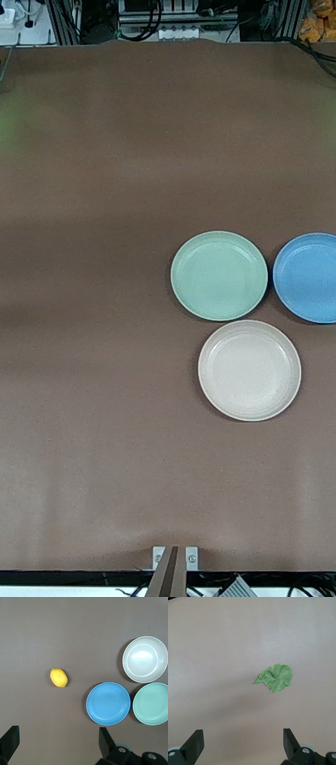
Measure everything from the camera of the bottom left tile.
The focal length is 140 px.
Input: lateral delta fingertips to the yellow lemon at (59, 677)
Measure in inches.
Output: left: 1.0 inches
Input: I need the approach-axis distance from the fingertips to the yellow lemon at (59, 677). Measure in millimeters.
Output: 387 millimeters
